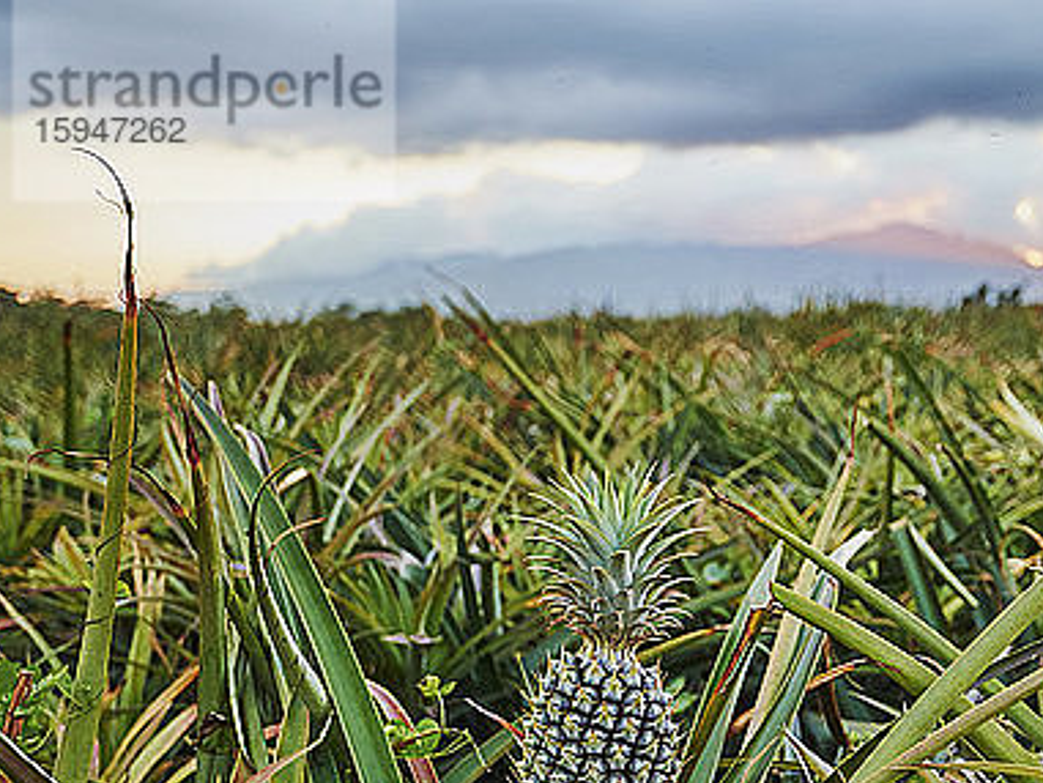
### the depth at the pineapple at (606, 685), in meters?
1.401 m

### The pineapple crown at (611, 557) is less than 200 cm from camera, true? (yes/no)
yes

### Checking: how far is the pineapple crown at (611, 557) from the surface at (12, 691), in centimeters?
72.7 cm

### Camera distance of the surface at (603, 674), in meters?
1.406 m

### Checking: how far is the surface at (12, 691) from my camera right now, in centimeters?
188.1 cm

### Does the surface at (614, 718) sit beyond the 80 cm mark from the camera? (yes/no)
yes

